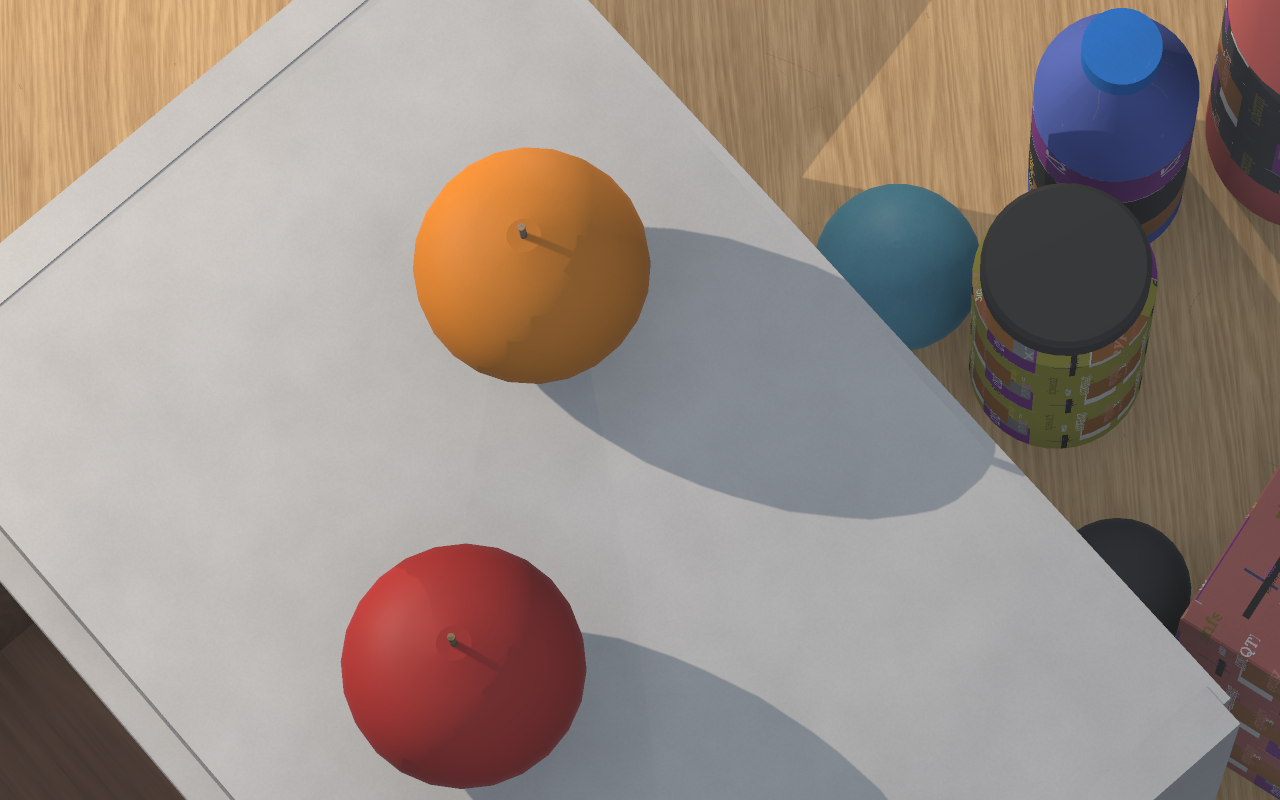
Between the ball at (905,259) and the spot at (815,535), the object deeper in the scene is the ball at (905,259).
From the lens, the bottle at (1116,113) is about 1.89 m away.
From the viewpoint of this photo, the jar at (1061,315) is 1.87 m away.
Seen from the camera, the spot at (521,147) lies at a depth of 1.74 m.
From where the picture was taken, the spot at (1048,184) is about 1.97 m away.
The jar at (1061,315) lies at a distance from the spot at (947,778) of about 0.25 m.
Between the spot at (947,778) and the spot at (55,654), the one that lies farther from the camera is the spot at (55,654).
The camera sees the spot at (180,49) at a depth of 2.07 m.
